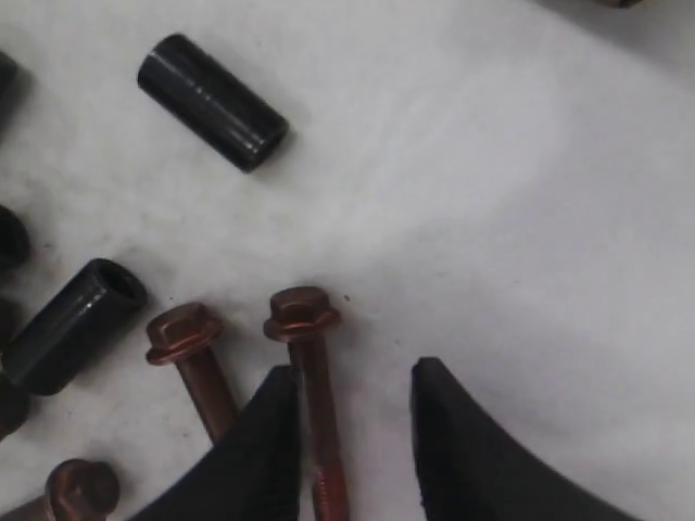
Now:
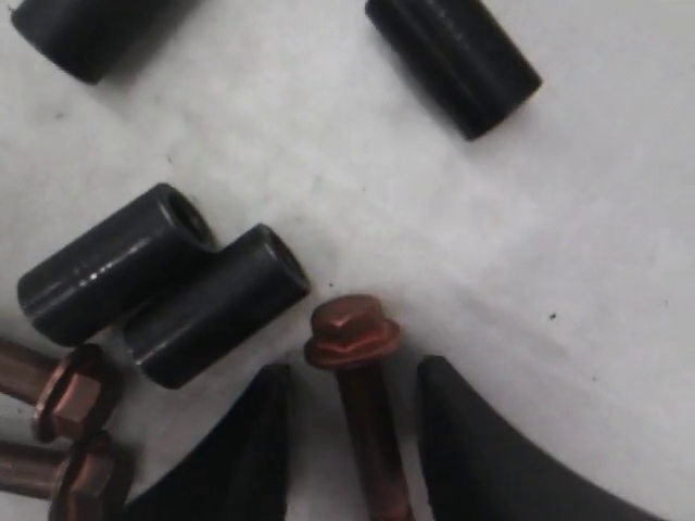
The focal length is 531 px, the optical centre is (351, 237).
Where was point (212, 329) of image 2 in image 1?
[68, 348]
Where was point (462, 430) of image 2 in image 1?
on the gripper
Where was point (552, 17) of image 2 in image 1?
[299, 63]
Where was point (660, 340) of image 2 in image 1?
[442, 303]
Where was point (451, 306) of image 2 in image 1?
[271, 301]
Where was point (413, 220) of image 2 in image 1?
[226, 238]
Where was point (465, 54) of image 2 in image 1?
[217, 109]
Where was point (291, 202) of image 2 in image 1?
[127, 238]
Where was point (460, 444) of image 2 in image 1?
on the gripper
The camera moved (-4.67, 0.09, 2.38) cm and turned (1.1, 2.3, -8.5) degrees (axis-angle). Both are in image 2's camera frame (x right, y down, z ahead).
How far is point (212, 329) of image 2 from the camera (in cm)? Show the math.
Match in image 1: (68, 348)
Lens distortion: small
With the camera's turn undone = (68, 348) rotated by (-1.1, -2.3, 8.5) degrees = (24, 315)
Shift in x = 24 − 212 = -188 px
Pixels from centre = 24 − 351 = -327 px
Depth = (focal length × move right − pixels from centre × move ahead) ÷ shift = (531 × (-4.67) − (-327) × 2.38) ÷ (-188) = (-2479.77 − (-778.26)) ÷ (-188) = -1701.51 ÷ (-188) = 9.1 cm
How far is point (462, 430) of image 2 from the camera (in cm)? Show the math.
Match in image 1: it moves with the camera, so can't triangulate
Depth ≈ 8.4 cm
